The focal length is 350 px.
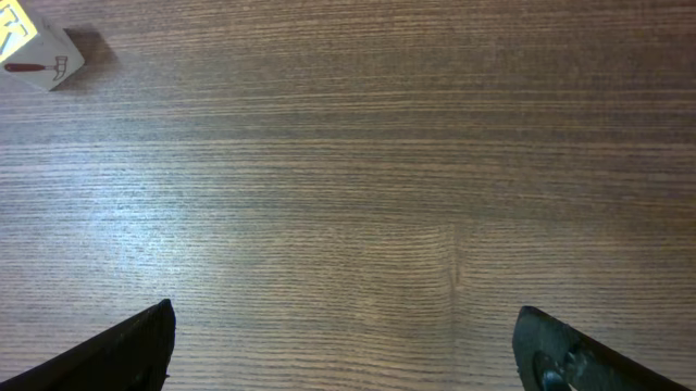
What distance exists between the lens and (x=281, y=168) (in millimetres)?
191

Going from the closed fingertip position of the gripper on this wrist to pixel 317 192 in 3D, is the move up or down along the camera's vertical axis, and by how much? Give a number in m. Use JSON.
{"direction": "up", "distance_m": 0.036}

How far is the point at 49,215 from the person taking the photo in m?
0.198

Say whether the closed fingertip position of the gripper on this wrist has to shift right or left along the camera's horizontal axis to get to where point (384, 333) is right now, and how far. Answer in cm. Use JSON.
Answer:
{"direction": "right", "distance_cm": 2.0}

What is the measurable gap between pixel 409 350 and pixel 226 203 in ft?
0.396

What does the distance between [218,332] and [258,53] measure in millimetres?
154

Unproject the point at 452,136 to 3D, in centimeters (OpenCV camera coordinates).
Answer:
(5.7, -3.0, 18.5)

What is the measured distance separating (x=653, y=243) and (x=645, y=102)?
0.072m

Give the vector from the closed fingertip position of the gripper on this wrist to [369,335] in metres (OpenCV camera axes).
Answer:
(0.012, 0.035, 0.081)

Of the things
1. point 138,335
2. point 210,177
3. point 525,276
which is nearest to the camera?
point 138,335

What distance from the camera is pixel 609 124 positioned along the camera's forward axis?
0.588 feet

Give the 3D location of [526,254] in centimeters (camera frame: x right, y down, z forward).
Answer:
(9.0, 3.0, 17.4)

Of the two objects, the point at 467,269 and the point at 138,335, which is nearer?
the point at 138,335

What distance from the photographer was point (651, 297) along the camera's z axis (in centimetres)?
16.7

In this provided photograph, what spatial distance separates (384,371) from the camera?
173mm

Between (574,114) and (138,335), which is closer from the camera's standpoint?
(138,335)

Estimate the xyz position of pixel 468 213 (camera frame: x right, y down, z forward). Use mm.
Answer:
(63, 10, 179)

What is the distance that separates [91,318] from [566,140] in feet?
0.879

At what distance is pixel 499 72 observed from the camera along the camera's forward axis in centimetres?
18.8

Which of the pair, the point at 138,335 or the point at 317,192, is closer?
the point at 138,335

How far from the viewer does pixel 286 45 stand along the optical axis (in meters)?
0.200

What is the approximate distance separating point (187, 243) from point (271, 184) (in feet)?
0.182

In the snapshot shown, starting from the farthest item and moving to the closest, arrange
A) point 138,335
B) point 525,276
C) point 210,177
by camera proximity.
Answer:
point 210,177 > point 525,276 > point 138,335

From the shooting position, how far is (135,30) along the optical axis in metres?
0.209

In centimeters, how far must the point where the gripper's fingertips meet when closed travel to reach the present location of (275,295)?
9.6

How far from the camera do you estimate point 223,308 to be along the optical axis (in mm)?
183
